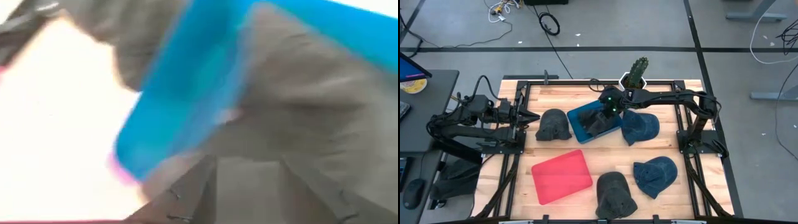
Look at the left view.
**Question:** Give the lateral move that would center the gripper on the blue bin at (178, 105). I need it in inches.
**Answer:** 2.2 in left

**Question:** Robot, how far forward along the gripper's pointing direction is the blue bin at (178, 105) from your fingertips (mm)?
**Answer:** 156 mm

